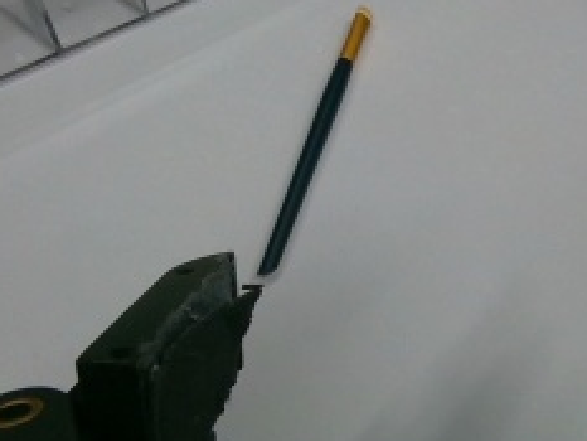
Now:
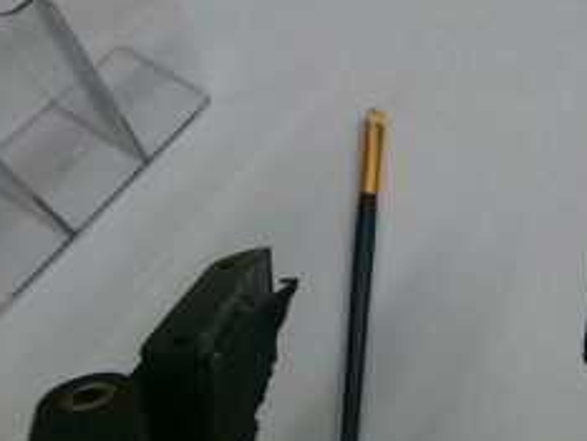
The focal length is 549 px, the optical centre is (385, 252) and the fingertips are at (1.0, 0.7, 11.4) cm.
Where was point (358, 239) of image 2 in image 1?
[328, 88]
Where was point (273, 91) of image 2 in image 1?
out of view
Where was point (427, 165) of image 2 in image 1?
[406, 56]
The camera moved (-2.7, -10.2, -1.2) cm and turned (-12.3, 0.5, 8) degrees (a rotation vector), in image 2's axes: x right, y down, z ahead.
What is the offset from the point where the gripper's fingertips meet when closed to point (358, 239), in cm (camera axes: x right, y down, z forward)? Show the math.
Same point in image 1: (328, 88)
Lens distortion: small
Corrected for the turn = (328, 88) rotated by (12.3, -0.5, -8) degrees = (285, -40)
Disparity in y = -40 - 239 = -279 px
Pixels from centre = -40 - 252 = -292 px
Depth = (focal length * move down - pixels from centre * move ahead) / disparity = (549 * (-10.2) - (-292) * (-1.2)) / (-279) = (-5599.8 - 350.4) / (-279) = -5950.2 / (-279) = 21.3 cm
Right of the camera = (x - centre x) * depth / focal length = (358 - 385) * 21.3 / 549 = -1.0 cm
Down from the camera = (y - centre y) * depth / focal length = (239 - 252) * 21.3 / 549 = -0.5 cm
Offset = (right, down, depth) - fingertips = (-1.0, -0.5, 21.3) - (1.0, 0.7, 11.4) = (-2.0, -1.2, 9.9) cm
Between the fingers? no
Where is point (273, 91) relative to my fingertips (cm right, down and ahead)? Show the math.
Same point in image 1: out of view, so can't triangulate
Estimated depth ≈ 24.9 cm
Right of the camera = (x - centre x) * depth / focal length = (273 - 385) * 24.9 / 549 = -5.1 cm
Down from the camera = (y - centre y) * depth / focal length = (91 - 252) * 24.9 / 549 = -7.3 cm
Offset = (right, down, depth) - fingertips = (-5.1, -7.3, 24.9) - (1.0, 0.7, 11.4) = (-6.1, -8.0, 13.5) cm
Between the fingers? no
